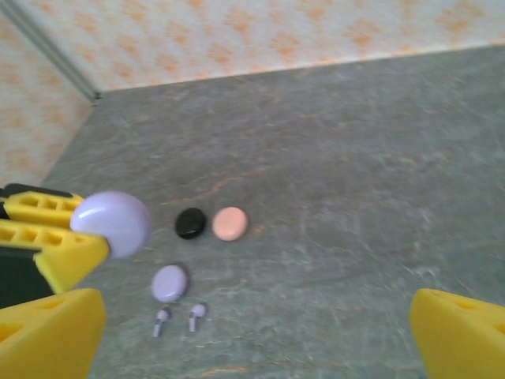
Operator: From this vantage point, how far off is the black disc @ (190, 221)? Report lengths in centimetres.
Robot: It's 45.0 cm away.
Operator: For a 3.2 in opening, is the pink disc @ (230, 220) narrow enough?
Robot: Yes
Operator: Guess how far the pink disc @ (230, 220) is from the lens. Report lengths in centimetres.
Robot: Roughly 42.8 cm.
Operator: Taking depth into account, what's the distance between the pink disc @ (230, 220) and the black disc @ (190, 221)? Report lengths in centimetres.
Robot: Approximately 6.4 cm.
